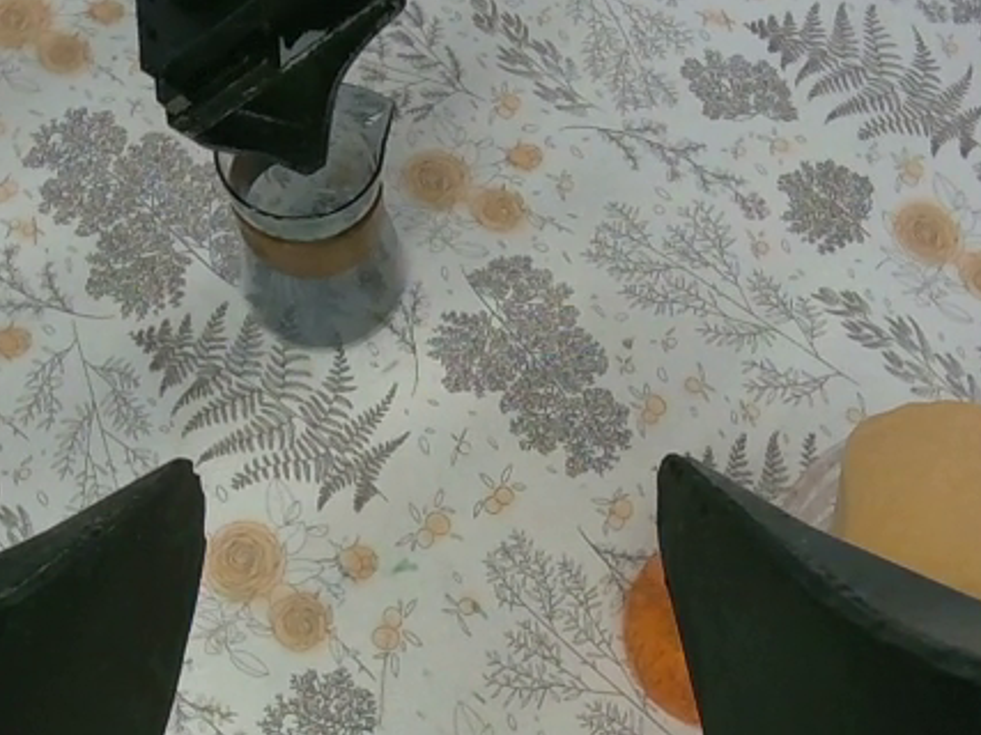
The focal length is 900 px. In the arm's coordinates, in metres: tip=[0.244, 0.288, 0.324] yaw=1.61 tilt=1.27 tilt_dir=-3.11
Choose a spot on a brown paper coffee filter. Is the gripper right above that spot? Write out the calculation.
Brown paper coffee filter: pixel (966, 494)
Going straight down, the gripper lands at: (423, 660)
Offset right in the picture ≈ 0.159 m
Offset up in the picture ≈ 0.027 m
Picture right, in the arm's axes = (cos(yaw), sin(yaw)) = (cos(1.61), sin(1.61)) = (-0.039, 0.999)
Picture up, in the arm's axes = (-sin(yaw), cos(yaw)) = (-0.999, -0.039)
Move = offset right × picture right + offset up × picture up = 0.159 × (-0.039, 0.999) + 0.027 × (-0.999, -0.039) = (-0.033, 0.158) m
New position = tip + move = (0.244, 0.288) + (-0.033, 0.158) = (0.211, 0.446) m
Length of the move = √((-0.033)² + 0.158²) = 0.161 m
Lined up (within 0.02 m)? 0.161 ≥ 0.02, so no
